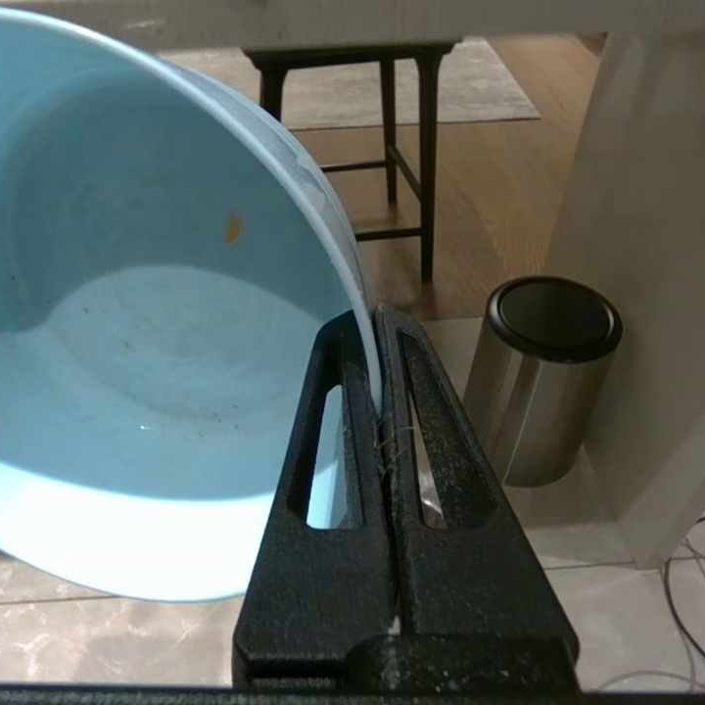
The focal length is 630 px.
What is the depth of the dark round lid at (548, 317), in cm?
94.3
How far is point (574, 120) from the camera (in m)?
2.216
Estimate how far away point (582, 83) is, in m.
2.439
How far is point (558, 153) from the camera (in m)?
2.047
